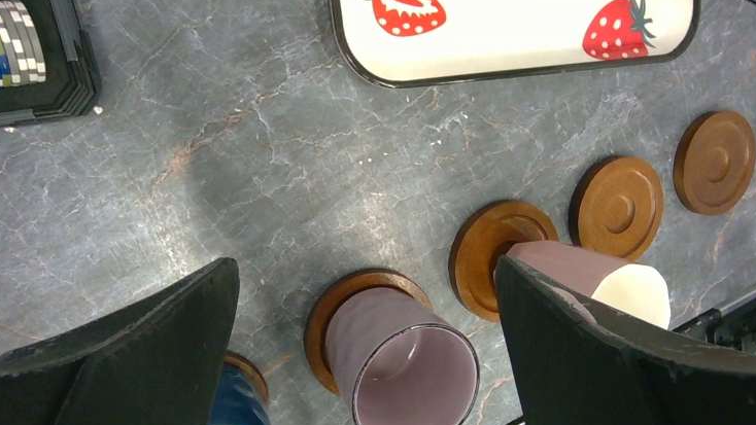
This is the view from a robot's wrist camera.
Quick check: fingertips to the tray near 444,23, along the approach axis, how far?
24.8 cm

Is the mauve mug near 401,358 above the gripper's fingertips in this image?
no

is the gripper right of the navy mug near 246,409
yes

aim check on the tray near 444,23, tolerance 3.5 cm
no

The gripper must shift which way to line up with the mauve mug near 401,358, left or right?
right

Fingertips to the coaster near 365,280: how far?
20.1 cm

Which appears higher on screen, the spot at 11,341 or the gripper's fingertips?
the gripper's fingertips

